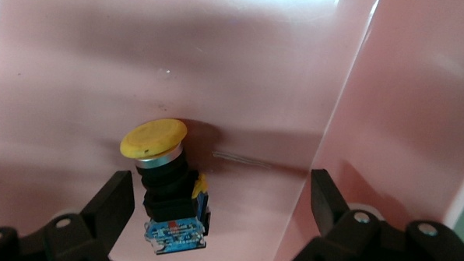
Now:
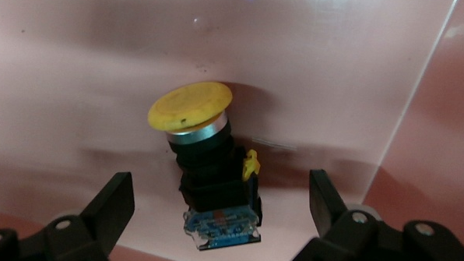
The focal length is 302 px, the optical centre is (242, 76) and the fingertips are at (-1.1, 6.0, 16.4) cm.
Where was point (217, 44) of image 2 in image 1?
[176, 88]
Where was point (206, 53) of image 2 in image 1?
[167, 95]
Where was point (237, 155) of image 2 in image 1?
[189, 177]
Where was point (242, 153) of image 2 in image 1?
[195, 176]
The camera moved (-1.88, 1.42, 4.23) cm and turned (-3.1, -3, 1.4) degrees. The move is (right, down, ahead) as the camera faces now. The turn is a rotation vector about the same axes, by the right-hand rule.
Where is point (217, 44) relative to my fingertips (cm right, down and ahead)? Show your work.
Same point in image 1: (176, 88)
Lens distortion: small
Corrected for the turn = (176, 88) rotated by (3.1, 3, -1.4) degrees = (193, 73)
Shift in y = 73 − 44 = 29 px
Pixels from centre = 73 − 76 = -3 px
Depth = (focal length × move down − pixels from centre × move ahead) / shift = (302 × 1.42 − (-3) × 4.23) / 29 = (428.84 − (-12.69)) / 29 = 441.53 / 29 = 15.2 cm
Right of the camera = (x − centre x) × depth / focal length = (217 − 242) × 15.2 / 302 = -1.3 cm
Down from the camera = (y − centre y) × depth / focal length = (44 − 76) × 15.2 / 302 = -1.6 cm
From the fingertips = (right, down, depth) − fingertips = (-1.3, -1.6, 15.2) − (-1.1, 6.0, 16.4) = (-0.2, -7.6, -1.2) cm
Would the fingertips close on that exact spot? no
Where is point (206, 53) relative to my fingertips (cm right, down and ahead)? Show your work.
Same point in image 1: (167, 95)
Lens distortion: small
Corrected for the turn = (167, 95) rotated by (3.1, 3, -1.4) degrees = (184, 80)
Shift in y = 80 − 53 = 27 px
Pixels from centre = 80 − 76 = 4 px
Depth = (focal length × move down − pixels from centre × move ahead) / shift = (302 × 1.42 − 4 × 4.23) / 27 = (428.84 − 16.92) / 27 = 411.92 / 27 = 15.3 cm
Right of the camera = (x − centre x) × depth / focal length = (206 − 242) × 15.3 / 302 = -1.8 cm
Down from the camera = (y − centre y) × depth / focal length = (53 − 76) × 15.3 / 302 = -1.2 cm
From the fingertips = (right, down, depth) − fingertips = (-1.8, -1.2, 15.3) − (-1.1, 6.0, 16.4) = (-0.7, -7.2, -1.1) cm
Would the fingertips close on that exact spot? no
